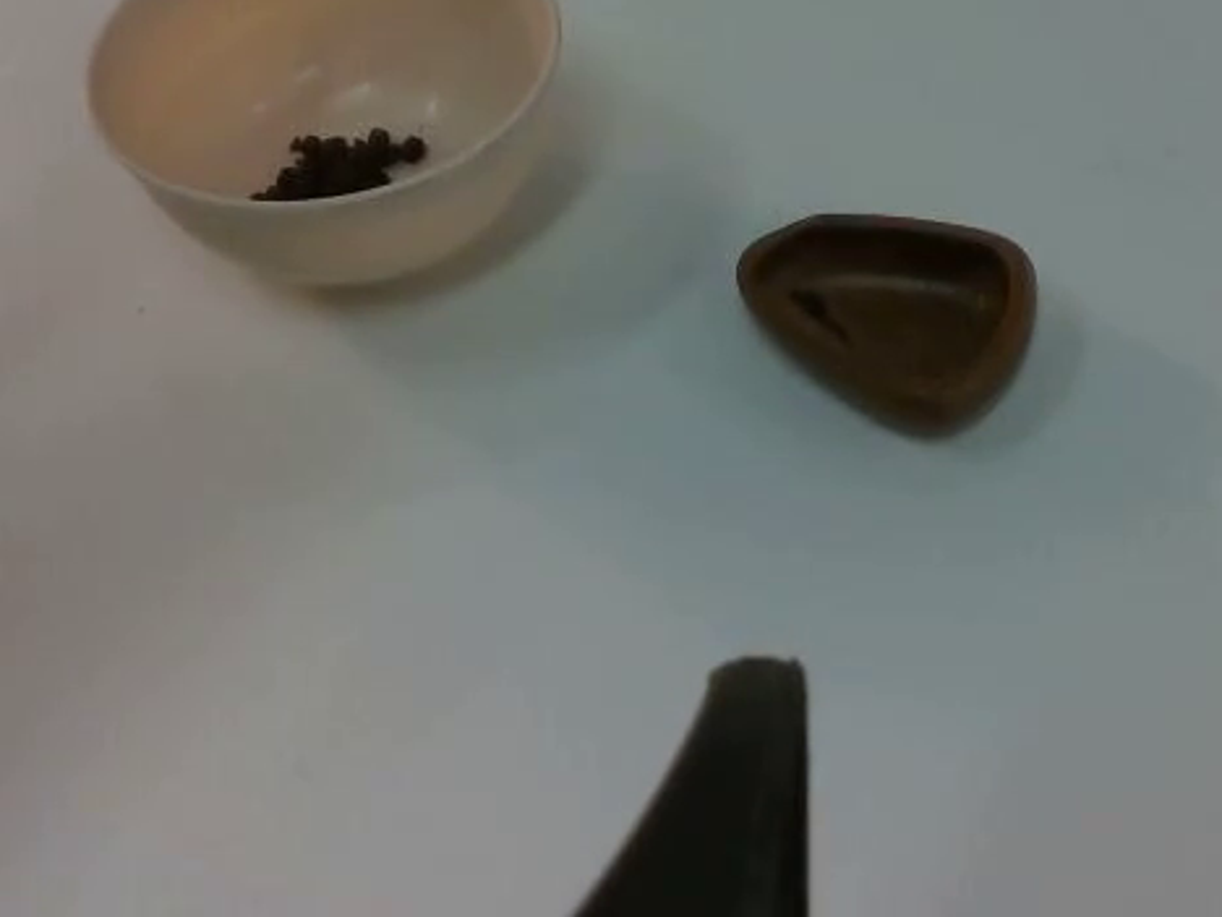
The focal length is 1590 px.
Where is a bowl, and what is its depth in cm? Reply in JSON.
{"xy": [345, 22], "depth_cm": 56.3}
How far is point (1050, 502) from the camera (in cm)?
46.3
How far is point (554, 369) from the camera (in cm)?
50.1
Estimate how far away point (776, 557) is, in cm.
45.2
